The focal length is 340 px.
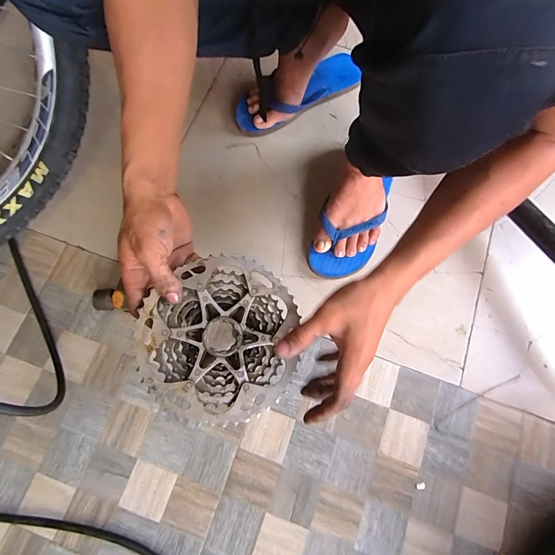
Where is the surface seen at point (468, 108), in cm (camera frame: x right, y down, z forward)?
(11.4, -10.1, 20.3)

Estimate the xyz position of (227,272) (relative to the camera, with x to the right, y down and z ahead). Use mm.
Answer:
(-58, -6, 389)

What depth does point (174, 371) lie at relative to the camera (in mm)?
359

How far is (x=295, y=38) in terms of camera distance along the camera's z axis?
54.4 cm

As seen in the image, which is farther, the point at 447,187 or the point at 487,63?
the point at 447,187

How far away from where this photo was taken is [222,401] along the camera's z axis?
363mm

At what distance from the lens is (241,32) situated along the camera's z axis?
49.7 centimetres

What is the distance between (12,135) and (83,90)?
7.78 inches

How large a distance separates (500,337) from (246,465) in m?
0.460

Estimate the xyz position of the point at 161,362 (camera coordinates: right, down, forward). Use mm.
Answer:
(-122, 89, 357)

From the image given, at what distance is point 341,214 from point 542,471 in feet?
1.616

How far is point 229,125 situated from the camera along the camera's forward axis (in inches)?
26.21

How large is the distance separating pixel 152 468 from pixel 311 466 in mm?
235

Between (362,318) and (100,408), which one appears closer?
(362,318)

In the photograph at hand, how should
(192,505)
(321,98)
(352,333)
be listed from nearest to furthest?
1. (352,333)
2. (192,505)
3. (321,98)

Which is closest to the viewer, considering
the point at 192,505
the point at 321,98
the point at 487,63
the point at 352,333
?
the point at 487,63

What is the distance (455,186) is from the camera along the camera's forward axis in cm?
36.2

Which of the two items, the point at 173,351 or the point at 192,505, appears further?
the point at 192,505

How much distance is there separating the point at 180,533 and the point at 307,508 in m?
0.183

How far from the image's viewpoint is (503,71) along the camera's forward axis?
7.14 inches

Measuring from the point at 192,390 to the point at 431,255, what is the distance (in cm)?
28.1

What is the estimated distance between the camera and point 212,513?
19.06 inches

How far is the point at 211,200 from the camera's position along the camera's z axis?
0.630 metres
